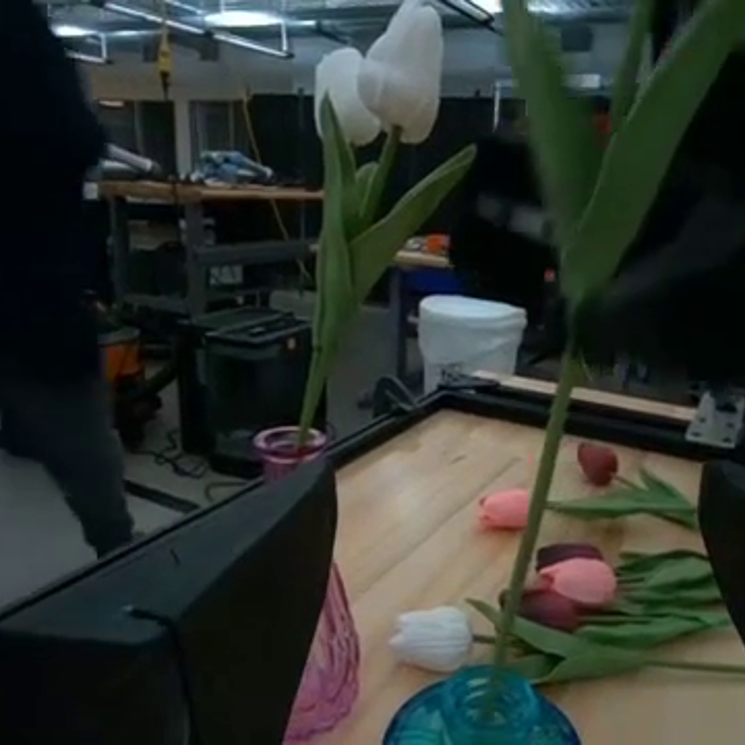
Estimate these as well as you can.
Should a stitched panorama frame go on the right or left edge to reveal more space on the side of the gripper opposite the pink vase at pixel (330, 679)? right
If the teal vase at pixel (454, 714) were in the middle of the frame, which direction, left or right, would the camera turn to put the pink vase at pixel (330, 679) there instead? left
